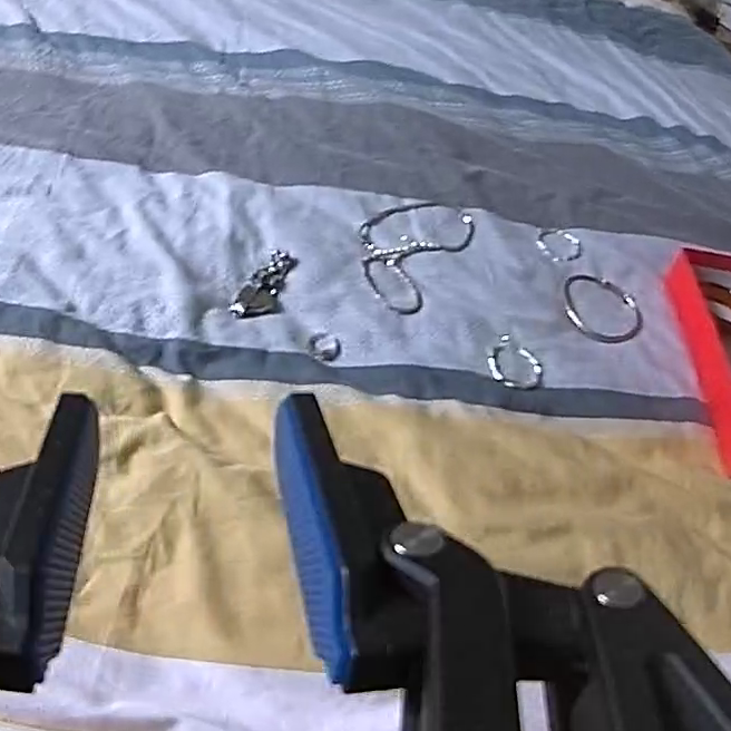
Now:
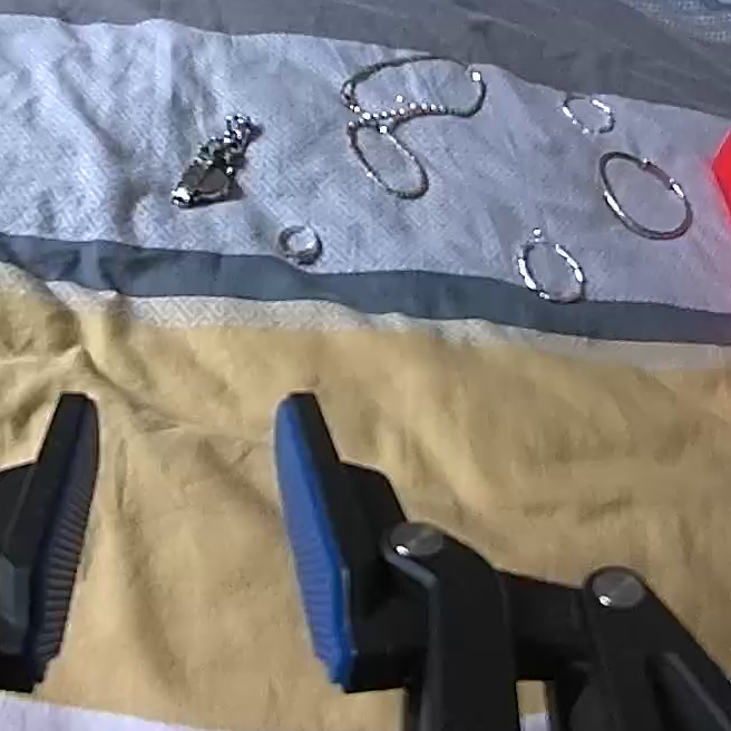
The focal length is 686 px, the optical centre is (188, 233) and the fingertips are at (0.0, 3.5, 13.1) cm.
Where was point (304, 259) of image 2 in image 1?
[326, 356]
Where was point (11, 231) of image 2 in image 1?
[111, 329]
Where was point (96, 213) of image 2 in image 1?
[175, 319]
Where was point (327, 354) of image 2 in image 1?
[342, 421]
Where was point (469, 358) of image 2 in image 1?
[445, 426]
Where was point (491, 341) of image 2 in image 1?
[463, 415]
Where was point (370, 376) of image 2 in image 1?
[372, 435]
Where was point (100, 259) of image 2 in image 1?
[179, 351]
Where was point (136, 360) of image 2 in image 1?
[205, 422]
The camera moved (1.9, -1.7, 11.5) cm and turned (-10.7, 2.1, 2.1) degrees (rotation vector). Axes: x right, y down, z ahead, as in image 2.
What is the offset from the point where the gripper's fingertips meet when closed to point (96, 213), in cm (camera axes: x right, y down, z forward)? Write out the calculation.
Match in image 1: (175, 319)
Lens distortion: small
Without the rotation = (175, 319) rotated by (10.7, -2.1, -2.1) degrees = (151, 191)
Disparity in x = 151 - 96 = 55 px
Pixels from centre = 151 - 188 = -37 px
Depth = (focal length * move right - pixels from centre * move ahead) / disparity = (686 * 1.9 - (-37) * 11.5) / 55 = (1303.4 - (-425.5)) / 55 = 1728.9 / 55 = 31.4 cm
Right of the camera = (x - centre x) * depth / focal length = (96 - 188) * 31.4 / 686 = -4.2 cm
Down from the camera = (y - centre y) * depth / focal length = (213 - 233) * 31.4 / 686 = -0.9 cm
Offset = (right, down, depth) - fingertips = (-4.2, -0.9, 31.4) - (0.0, 3.5, 13.1) = (-4.2, -4.4, 18.3) cm
Is that point where the fingertips would close? no
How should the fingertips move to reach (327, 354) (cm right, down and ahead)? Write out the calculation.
Match in image 1: (342, 421)
Lens distortion: too large to triangulate
Estimated depth ≈ 27.1 cm
Right of the camera ≈ 5.6 cm
Down from the camera ≈ 4.9 cm
Offset = (right, down, depth) - fingertips = (5.6, 4.9, 27.1) - (0.0, 3.5, 13.1) = (5.6, 1.4, 14.0) cm
Is that point where the fingertips would close? no
